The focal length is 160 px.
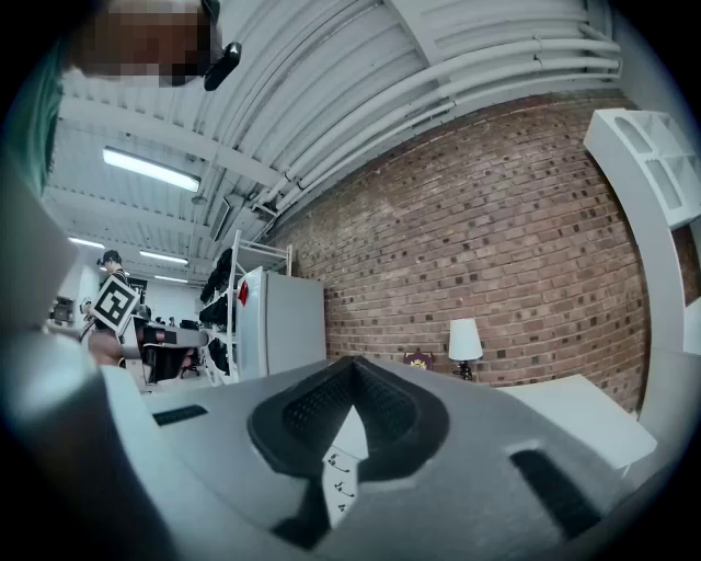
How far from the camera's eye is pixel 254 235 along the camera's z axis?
2.527 meters

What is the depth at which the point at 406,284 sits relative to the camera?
3.256 feet

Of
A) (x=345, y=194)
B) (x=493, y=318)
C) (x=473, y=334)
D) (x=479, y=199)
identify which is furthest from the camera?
(x=345, y=194)

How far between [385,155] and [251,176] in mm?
1491

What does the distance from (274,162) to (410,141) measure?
59.41 inches

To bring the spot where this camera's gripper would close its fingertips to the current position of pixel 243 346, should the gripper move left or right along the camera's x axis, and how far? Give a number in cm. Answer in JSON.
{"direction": "left", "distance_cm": 75.9}

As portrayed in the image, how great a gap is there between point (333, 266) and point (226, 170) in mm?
1918

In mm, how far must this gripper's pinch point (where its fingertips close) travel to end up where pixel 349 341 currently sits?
1181

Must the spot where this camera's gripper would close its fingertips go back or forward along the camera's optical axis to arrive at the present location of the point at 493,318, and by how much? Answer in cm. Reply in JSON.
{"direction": "forward", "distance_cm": 55.6}

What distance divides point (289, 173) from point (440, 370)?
197.4cm

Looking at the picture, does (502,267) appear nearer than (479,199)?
Yes

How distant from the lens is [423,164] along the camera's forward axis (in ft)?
3.317

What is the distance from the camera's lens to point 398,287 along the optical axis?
1028mm

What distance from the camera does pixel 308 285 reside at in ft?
4.096

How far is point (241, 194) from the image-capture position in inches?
80.99

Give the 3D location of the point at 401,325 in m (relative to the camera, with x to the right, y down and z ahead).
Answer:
(0.312, 0.306, 0.973)

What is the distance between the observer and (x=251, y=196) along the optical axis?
6.764ft

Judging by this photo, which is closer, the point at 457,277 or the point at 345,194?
the point at 457,277

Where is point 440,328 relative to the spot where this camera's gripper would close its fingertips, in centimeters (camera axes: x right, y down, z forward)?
(50.2, 23.2, 71.7)

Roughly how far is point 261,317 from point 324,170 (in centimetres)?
135.7

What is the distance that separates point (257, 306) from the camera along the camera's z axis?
90.6cm

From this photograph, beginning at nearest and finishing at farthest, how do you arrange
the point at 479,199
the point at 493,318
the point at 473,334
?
the point at 473,334, the point at 493,318, the point at 479,199

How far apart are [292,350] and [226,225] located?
8.250 feet

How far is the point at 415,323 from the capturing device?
0.920m

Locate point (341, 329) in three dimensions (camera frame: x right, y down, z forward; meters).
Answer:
(-0.076, 0.418, 1.271)

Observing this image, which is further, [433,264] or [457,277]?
[433,264]

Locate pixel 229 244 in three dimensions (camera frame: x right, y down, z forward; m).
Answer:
(-2.360, -0.614, 2.778)
